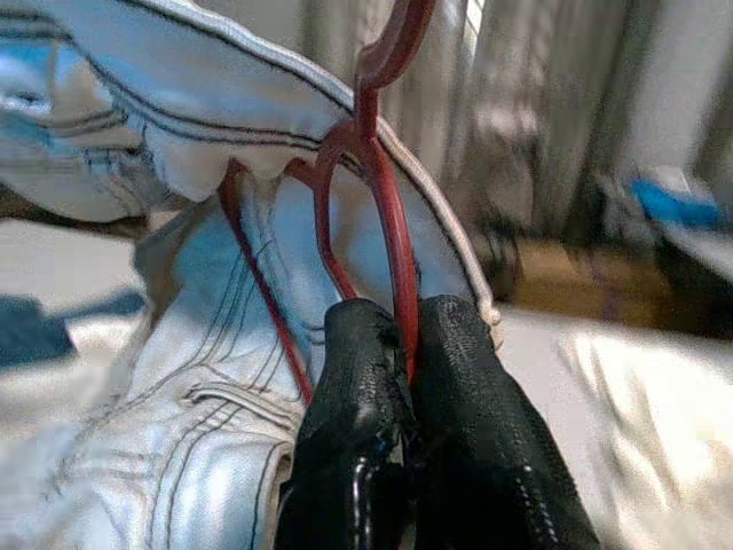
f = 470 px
1. Say the depth of pixel (46,171). (Unit: m)
0.212
2. Need depth of pixel (665,515) from the camera. (Unit: m)
0.350
3. Please estimate how far pixel (79,345) lies from pixel (46,171). (Unit: m)
0.263
4. distance from camera to pixel (124,96)? (Unit: m)
0.143
